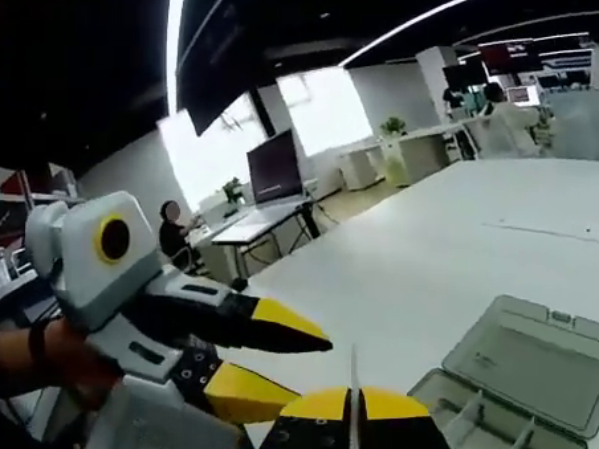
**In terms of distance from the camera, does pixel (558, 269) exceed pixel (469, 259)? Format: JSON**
{"answer": false}

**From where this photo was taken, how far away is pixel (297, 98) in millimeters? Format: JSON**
{"answer_mm": 4865}

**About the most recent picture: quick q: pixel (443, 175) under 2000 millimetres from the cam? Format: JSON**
{"answer": true}

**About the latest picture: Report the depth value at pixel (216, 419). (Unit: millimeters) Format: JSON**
{"answer_mm": 105}

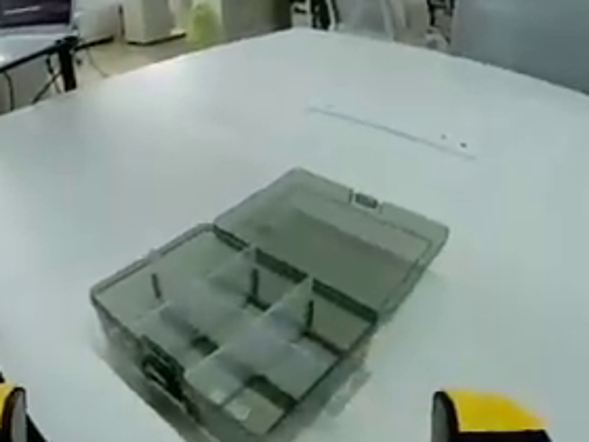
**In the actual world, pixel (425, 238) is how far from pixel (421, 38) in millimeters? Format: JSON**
{"answer_mm": 2251}

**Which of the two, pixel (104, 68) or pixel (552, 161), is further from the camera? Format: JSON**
{"answer": "pixel (104, 68)"}

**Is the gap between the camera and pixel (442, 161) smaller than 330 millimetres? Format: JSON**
{"answer": false}

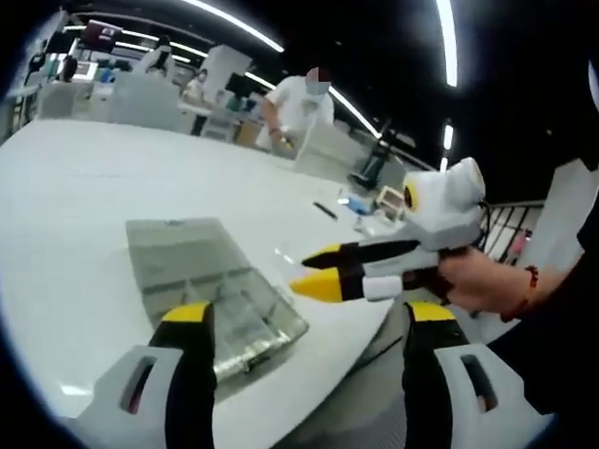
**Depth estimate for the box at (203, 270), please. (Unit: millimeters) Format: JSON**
{"answer_mm": 245}

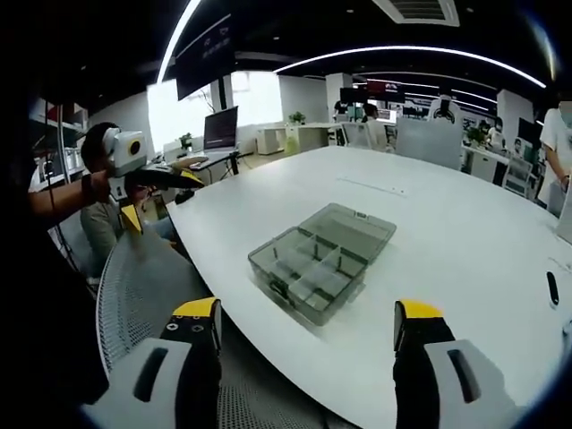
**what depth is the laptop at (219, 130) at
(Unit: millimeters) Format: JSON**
{"answer_mm": 961}

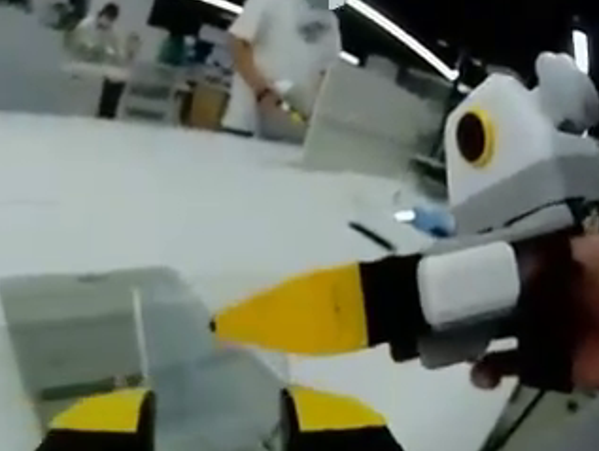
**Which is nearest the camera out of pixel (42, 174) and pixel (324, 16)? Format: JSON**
{"answer": "pixel (42, 174)"}

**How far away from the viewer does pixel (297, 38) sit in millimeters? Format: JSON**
{"answer_mm": 1516}

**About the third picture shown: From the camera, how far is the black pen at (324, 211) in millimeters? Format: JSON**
{"answer_mm": 814}

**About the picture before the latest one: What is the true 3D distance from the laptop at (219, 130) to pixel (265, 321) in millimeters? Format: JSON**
{"answer_mm": 1021}

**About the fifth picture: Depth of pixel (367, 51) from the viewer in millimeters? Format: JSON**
{"answer_mm": 4935}

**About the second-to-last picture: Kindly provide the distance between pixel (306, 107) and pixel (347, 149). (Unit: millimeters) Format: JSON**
{"answer_mm": 5222}

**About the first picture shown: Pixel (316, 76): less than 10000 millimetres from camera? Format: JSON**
{"answer": true}

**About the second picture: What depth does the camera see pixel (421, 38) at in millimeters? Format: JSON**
{"answer_mm": 2272}

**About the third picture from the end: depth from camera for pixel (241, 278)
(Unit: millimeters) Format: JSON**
{"answer_mm": 261}

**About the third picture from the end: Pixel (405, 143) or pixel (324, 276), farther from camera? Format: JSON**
{"answer": "pixel (405, 143)"}

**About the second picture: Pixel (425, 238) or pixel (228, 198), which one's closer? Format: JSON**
{"answer": "pixel (425, 238)"}

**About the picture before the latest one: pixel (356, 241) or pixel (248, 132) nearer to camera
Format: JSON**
{"answer": "pixel (356, 241)"}

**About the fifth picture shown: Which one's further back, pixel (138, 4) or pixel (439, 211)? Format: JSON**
{"answer": "pixel (138, 4)"}

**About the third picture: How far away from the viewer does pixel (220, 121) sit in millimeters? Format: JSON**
{"answer_mm": 2675}

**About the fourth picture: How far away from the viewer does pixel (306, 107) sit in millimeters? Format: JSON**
{"answer_mm": 5461}

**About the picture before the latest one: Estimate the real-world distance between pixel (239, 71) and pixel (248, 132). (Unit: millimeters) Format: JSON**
{"answer_mm": 1850}

